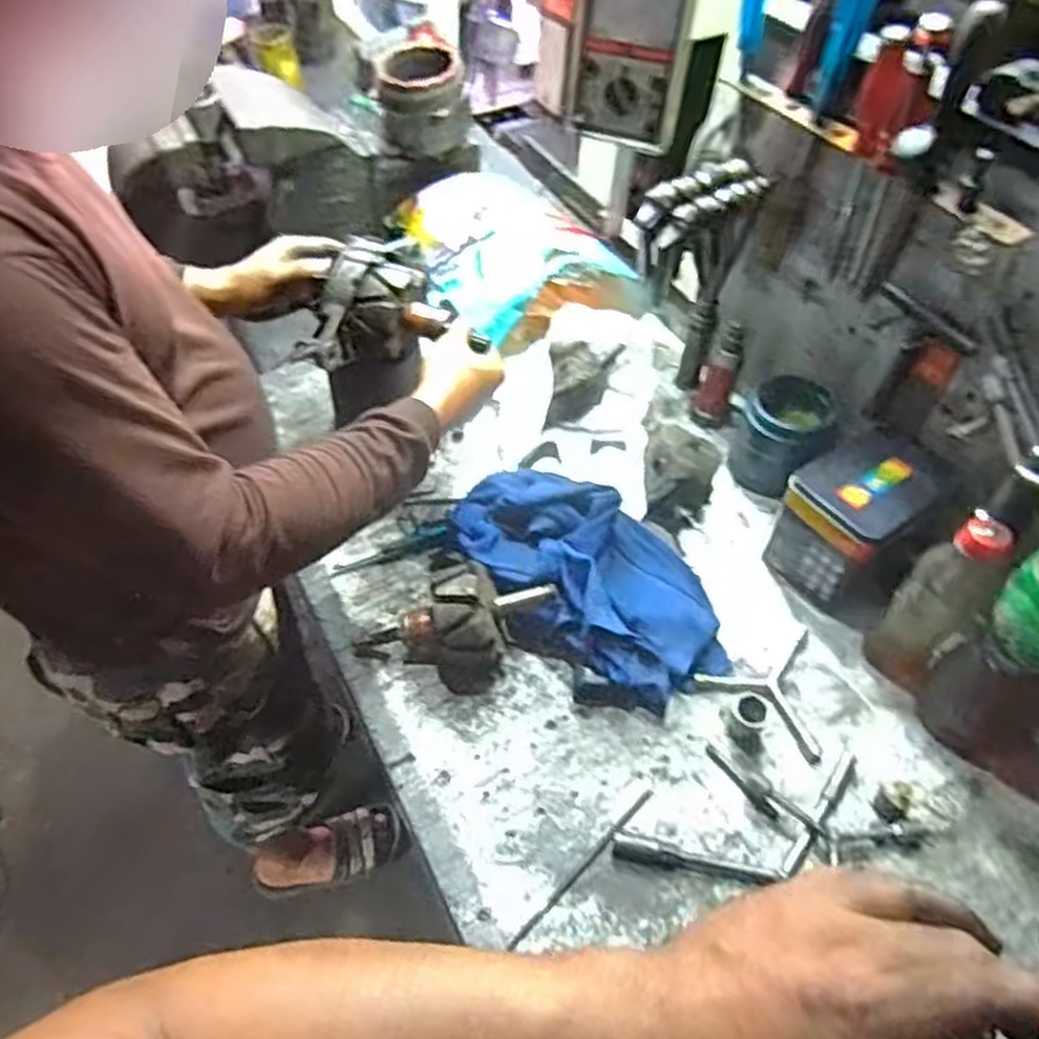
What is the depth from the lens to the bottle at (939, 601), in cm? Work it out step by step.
Edges: (1003, 523), (876, 669)
Real size across the view ≈ 16.7 cm
Size in pixels = √((1003 − 876)² + (669 − 523)²) = 194 px
Focal length ≈ 790 px
Distance = focal length × real size / size in pixels = 790 × 16.7 / 194 = 68.0 cm
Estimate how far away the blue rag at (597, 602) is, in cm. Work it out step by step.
Edges: (482, 480), (686, 689)
Real size across the view ≈ 28.3 cm
Size in pixels = √((686 − 482)² + (689 − 480)²) = 292 px
Distance = focal length × real size / size in pixels = 790 × 28.3 / 292 = 76.6 cm
